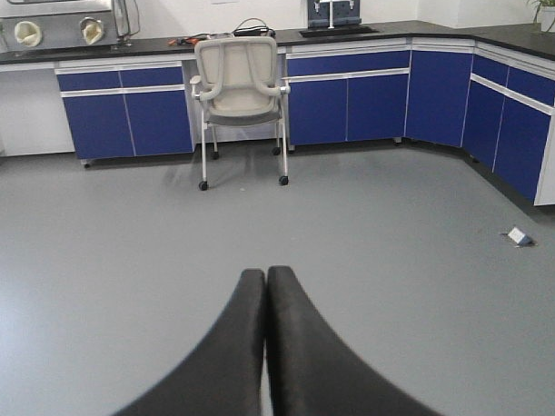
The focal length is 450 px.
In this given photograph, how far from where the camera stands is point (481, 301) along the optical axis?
162.7 cm

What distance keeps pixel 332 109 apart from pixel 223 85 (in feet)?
2.763

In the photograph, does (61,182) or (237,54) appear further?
(61,182)

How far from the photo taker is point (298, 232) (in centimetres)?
209.9

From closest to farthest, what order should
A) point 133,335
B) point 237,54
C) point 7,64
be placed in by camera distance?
point 133,335
point 237,54
point 7,64

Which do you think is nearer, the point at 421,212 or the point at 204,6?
the point at 421,212

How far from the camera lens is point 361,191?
2.469 metres

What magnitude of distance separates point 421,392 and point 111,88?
2.376 metres

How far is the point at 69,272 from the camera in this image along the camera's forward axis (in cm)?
190.5

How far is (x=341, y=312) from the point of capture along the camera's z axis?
5.269 feet

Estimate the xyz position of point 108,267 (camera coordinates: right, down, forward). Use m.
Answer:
(-0.727, 0.255, 1.926)

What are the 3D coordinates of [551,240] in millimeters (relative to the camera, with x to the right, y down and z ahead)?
(1160, 135, 1947)

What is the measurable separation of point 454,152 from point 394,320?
169.6 centimetres

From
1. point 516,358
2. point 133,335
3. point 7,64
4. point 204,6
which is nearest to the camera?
point 516,358

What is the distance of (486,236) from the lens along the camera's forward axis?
78.52 inches

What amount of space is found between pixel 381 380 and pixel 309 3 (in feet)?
11.300

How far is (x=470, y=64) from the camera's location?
2541 millimetres

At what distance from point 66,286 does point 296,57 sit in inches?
71.44

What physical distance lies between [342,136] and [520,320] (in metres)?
1.712

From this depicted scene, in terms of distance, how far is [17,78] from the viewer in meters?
2.947

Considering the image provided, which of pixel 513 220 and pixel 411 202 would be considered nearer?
pixel 513 220

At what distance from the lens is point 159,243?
2.076 meters

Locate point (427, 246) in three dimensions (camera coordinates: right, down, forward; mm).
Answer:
(641, 164, 1950)
